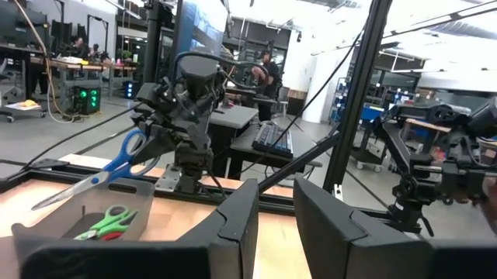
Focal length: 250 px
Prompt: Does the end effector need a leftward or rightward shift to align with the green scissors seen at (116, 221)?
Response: left

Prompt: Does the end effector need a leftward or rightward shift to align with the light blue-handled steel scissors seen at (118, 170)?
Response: left

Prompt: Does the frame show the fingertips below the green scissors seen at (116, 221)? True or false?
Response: false

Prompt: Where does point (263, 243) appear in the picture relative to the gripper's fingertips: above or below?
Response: below

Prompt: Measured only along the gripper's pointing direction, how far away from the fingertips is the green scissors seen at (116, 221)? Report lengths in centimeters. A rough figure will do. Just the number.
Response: 28

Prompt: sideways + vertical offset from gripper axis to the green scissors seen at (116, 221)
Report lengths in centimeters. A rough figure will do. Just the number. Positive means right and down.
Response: -26, 24

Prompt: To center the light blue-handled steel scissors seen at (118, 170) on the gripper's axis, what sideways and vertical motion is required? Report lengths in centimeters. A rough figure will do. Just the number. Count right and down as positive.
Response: -24, 13

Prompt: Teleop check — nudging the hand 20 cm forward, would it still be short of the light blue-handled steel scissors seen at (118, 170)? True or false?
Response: true

